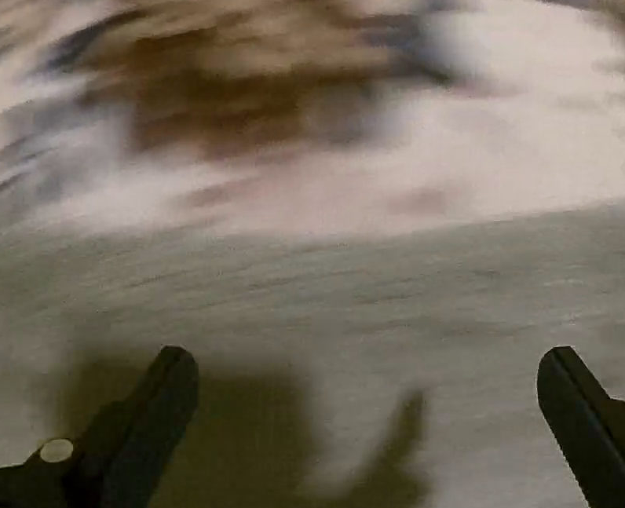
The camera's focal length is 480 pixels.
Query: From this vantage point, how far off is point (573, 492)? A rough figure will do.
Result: 20 centimeters
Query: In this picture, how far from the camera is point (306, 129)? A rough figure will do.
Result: 20 centimeters
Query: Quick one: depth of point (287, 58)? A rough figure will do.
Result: 20 centimeters
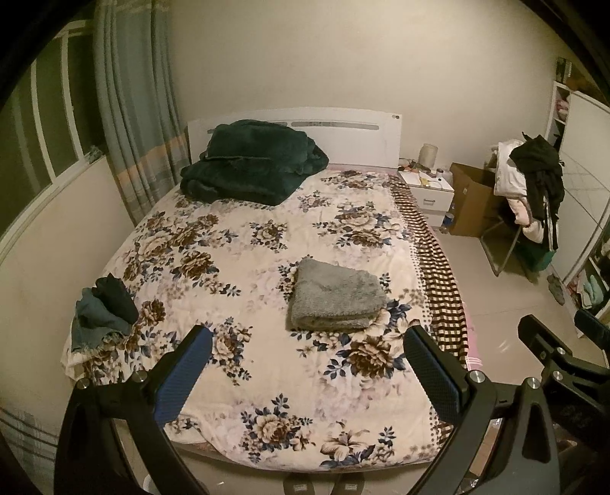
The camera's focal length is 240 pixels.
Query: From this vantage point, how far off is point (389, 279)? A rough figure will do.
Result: 85 centimeters
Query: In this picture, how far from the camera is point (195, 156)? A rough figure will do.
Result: 181 centimeters
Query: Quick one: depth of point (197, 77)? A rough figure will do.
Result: 134 centimeters
